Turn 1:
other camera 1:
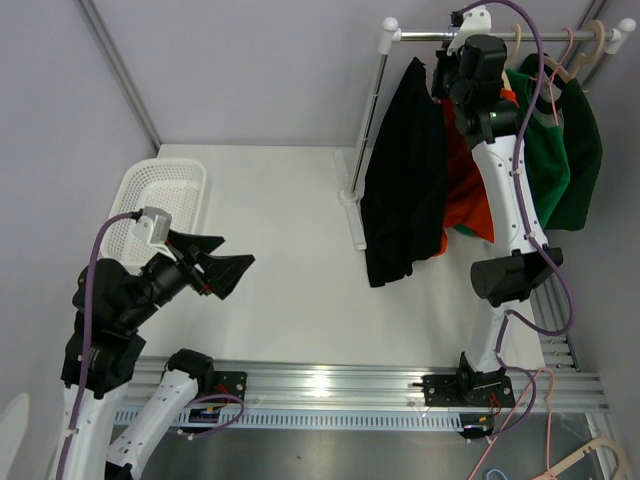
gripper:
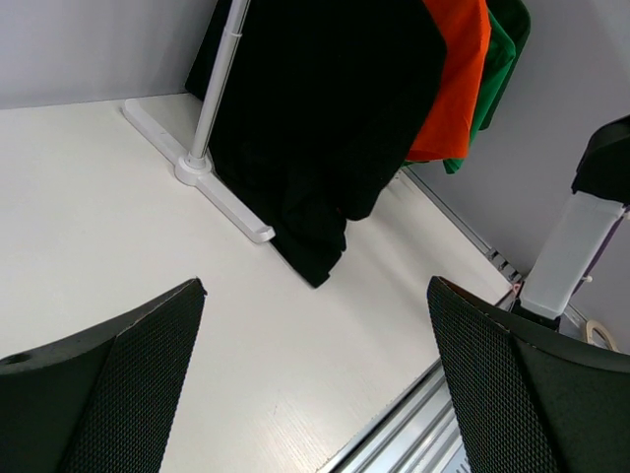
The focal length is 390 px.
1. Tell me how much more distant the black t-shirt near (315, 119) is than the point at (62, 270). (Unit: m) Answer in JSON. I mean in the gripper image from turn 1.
{"answer_m": 0.142}
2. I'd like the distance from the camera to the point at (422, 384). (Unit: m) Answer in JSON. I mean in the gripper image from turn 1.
{"answer_m": 0.581}
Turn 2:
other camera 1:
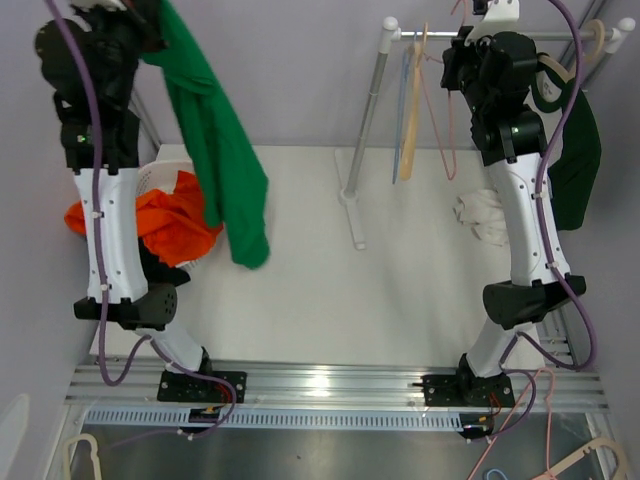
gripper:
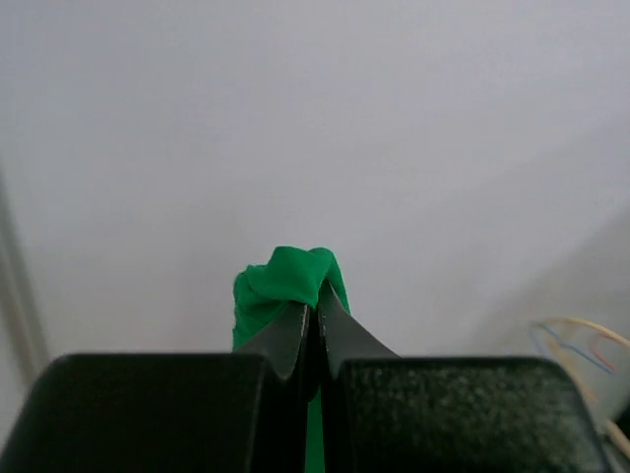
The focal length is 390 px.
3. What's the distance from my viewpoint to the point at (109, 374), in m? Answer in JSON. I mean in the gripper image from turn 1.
{"answer_m": 0.083}
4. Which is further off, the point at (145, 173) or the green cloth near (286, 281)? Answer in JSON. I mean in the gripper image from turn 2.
{"answer": "point at (145, 173)"}
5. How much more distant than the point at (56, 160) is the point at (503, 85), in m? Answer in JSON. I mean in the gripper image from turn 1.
{"answer_m": 0.130}
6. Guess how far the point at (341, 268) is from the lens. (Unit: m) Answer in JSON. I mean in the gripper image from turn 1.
{"answer_m": 0.661}
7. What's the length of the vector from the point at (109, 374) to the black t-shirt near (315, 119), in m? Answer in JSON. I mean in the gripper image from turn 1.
{"answer_m": 0.591}
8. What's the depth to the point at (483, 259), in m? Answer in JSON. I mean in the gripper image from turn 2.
{"answer_m": 0.610}
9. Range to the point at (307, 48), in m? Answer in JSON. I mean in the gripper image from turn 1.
{"answer_m": 0.587}
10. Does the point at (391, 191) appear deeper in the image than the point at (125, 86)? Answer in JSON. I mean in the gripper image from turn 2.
{"answer": true}
